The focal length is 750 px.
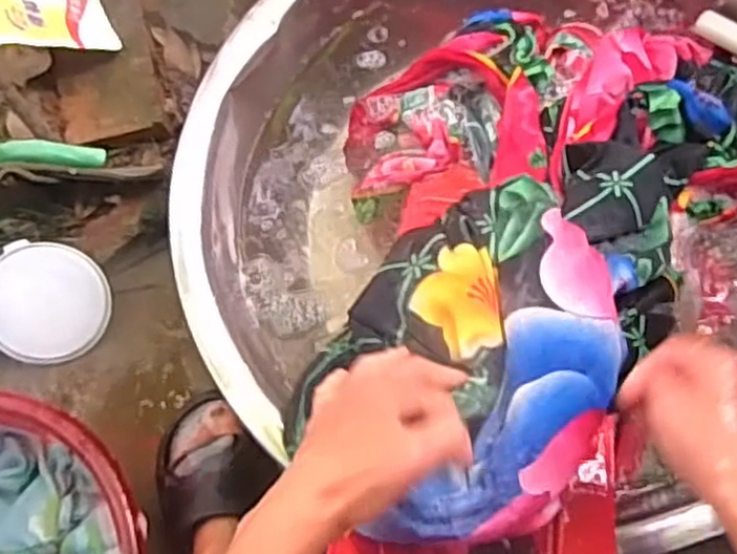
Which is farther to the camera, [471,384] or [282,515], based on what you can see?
[471,384]

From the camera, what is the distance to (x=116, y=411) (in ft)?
2.61

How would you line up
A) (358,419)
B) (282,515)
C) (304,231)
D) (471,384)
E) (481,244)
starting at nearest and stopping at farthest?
(282,515)
(358,419)
(471,384)
(481,244)
(304,231)

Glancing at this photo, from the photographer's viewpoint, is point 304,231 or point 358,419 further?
point 304,231

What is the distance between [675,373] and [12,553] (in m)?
0.57

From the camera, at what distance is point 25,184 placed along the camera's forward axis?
80.1 cm

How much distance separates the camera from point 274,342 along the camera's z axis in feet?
2.24

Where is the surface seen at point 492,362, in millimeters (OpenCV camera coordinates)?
(85, 58, 505)

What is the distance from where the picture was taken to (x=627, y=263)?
1.887ft

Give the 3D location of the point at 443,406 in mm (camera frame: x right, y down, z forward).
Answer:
(46, 77, 449)

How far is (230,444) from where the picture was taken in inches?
28.97

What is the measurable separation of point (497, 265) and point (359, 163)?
0.25 meters

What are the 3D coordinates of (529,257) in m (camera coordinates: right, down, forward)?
(0.117, -0.014, 0.529)

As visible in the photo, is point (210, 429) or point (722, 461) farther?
point (210, 429)

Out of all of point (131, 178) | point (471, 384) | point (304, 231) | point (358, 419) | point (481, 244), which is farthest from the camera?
point (131, 178)

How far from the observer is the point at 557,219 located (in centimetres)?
55.3

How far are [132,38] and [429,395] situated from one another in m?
0.62

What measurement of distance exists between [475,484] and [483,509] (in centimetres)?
1.6

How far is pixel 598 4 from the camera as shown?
76.2 centimetres

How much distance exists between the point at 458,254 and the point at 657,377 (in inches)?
6.38

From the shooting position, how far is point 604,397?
0.49 m

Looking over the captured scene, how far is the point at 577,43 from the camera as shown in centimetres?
74.9

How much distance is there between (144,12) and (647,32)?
1.890 feet
